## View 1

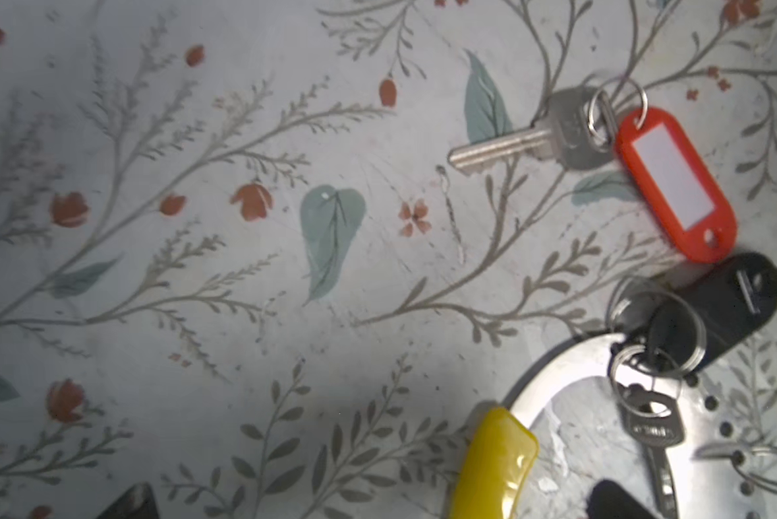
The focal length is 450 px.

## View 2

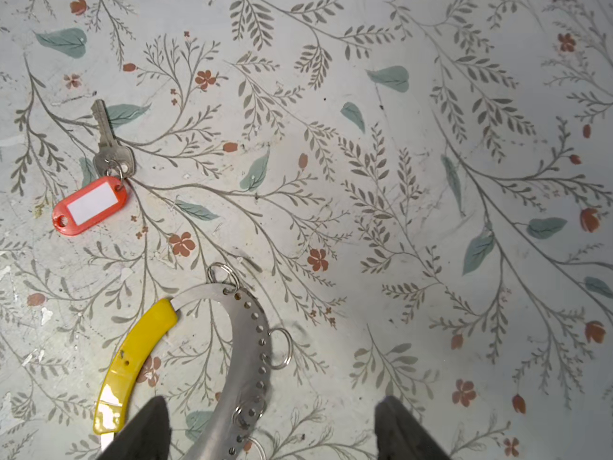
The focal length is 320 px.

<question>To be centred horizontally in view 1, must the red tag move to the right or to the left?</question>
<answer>left</answer>
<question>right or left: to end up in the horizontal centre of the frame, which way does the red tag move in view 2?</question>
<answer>right</answer>
